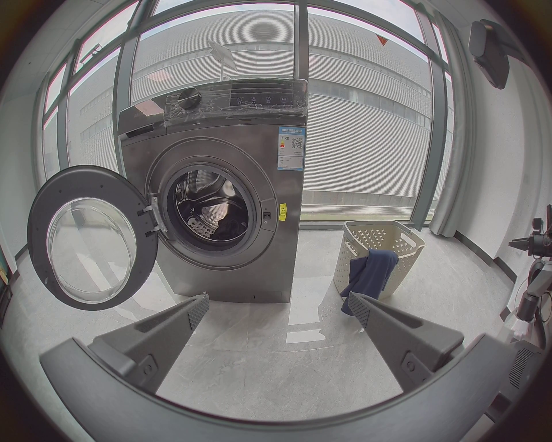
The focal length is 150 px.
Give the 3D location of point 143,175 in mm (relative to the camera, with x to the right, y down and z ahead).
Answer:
(-423, -143, 371)

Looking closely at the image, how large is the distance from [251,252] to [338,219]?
3.590 feet

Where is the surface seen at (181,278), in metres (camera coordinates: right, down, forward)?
(-0.417, 0.260, 0.570)

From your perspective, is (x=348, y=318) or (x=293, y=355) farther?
(x=348, y=318)

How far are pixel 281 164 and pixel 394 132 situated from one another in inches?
54.37

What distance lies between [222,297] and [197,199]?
499 mm

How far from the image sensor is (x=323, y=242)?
1.126 m

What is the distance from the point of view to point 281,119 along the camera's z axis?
31.9 centimetres

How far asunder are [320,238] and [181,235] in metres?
0.985

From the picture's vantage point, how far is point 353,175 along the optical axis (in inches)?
46.05

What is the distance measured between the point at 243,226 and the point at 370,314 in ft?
1.732

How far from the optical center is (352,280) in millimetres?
517

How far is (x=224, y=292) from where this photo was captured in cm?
60.1

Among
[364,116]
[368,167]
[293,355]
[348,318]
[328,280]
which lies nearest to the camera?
[293,355]

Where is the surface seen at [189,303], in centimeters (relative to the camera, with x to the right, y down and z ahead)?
(-5.6, 5.3, 8.1)

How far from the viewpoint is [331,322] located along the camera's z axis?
561 mm

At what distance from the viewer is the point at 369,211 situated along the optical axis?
134.1cm

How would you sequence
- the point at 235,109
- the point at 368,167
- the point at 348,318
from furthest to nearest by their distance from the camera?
the point at 368,167 → the point at 348,318 → the point at 235,109

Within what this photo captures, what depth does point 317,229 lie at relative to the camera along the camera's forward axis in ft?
4.235

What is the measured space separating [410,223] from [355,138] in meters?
1.193

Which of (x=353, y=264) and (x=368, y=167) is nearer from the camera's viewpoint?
(x=353, y=264)

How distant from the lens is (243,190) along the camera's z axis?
405 millimetres

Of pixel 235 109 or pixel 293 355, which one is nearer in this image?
pixel 235 109
